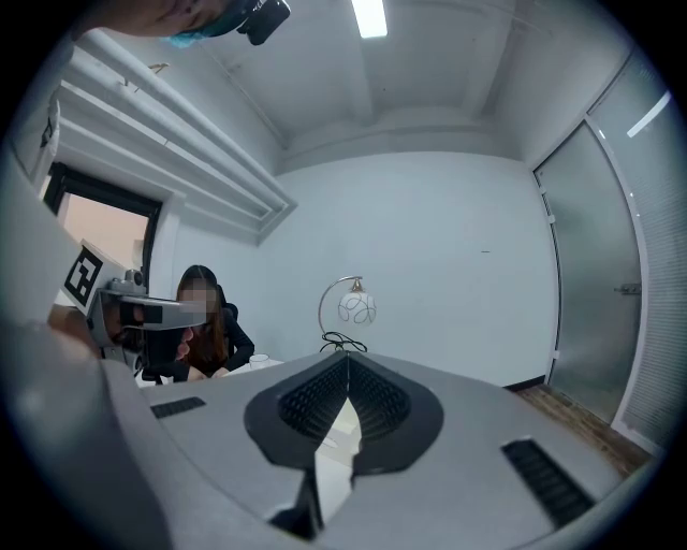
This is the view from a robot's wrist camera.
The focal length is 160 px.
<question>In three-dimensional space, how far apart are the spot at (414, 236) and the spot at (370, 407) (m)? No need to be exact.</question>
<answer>~1.4 m</answer>
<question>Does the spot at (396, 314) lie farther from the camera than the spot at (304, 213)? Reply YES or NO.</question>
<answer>NO</answer>
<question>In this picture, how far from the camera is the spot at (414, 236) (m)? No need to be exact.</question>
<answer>~1.3 m</answer>
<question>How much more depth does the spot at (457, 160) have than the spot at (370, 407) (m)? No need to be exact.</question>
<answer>~1.2 m</answer>
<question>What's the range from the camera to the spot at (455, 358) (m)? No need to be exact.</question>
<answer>~1.1 m</answer>
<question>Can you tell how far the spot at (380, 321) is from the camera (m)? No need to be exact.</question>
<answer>~1.3 m</answer>
